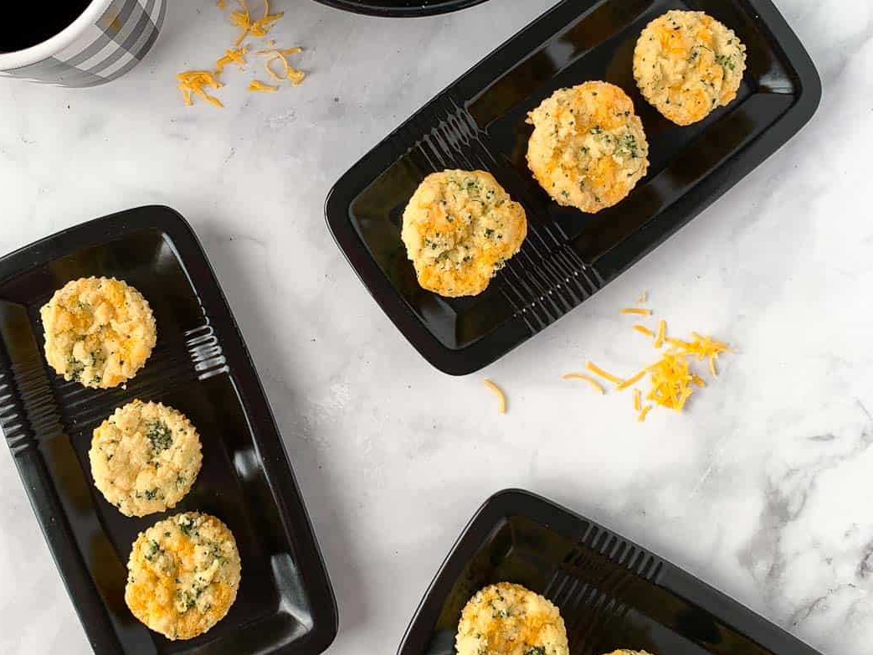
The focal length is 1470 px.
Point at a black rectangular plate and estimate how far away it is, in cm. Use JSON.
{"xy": [223, 480], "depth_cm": 55.0}
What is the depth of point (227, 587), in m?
0.53
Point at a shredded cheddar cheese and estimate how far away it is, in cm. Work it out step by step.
Pixel: (665, 368)
Endpoints: (562, 377), (731, 348)
Span in pixels = sqrt((731 - 562)**2 + (377 - 348)**2) = 171 px
Physical span ~ 6.5 cm
Depth = focal length * physical span / span in pixels = 1470 * 6.5 / 171 = 55.9 cm
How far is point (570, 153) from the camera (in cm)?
52.9
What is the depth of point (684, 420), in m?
0.57
